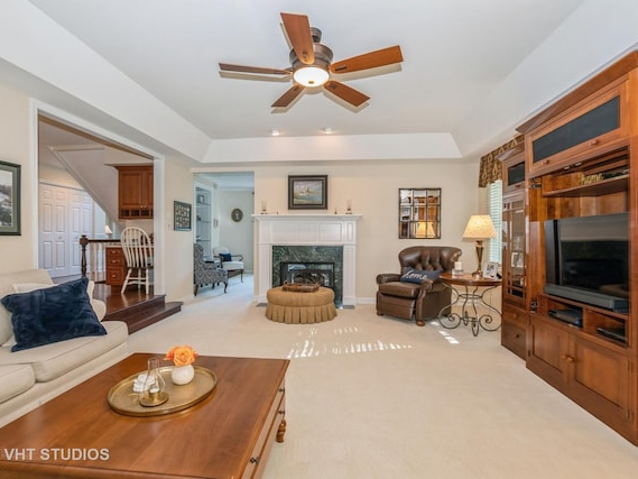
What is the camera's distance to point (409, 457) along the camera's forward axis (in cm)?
185

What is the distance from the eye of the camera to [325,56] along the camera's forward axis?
257cm

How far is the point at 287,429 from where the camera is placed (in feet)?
6.83

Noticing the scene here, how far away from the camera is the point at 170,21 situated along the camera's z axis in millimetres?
2526

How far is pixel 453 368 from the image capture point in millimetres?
3088

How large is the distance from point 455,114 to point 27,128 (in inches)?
191

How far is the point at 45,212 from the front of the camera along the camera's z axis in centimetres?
696

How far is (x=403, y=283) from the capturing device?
4935 mm

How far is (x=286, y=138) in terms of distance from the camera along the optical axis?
5532 millimetres

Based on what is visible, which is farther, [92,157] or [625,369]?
[92,157]

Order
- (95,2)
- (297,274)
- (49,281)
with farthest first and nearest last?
(297,274), (49,281), (95,2)

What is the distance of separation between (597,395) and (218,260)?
23.1ft

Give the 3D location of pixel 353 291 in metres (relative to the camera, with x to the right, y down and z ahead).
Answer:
(0.61, 0.92, 5.90)

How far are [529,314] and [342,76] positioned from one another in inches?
112

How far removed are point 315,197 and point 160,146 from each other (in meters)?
2.64

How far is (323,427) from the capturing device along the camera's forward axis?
6.88 ft

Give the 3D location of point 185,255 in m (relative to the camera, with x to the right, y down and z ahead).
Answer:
(-2.47, 0.29, 6.04)

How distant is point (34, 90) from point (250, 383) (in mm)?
3188

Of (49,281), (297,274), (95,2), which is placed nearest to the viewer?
(95,2)

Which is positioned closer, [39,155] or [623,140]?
[623,140]

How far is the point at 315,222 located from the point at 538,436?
437 cm

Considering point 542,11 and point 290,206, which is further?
point 290,206

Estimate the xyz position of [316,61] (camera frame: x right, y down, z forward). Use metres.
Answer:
(-0.02, -1.36, 2.52)
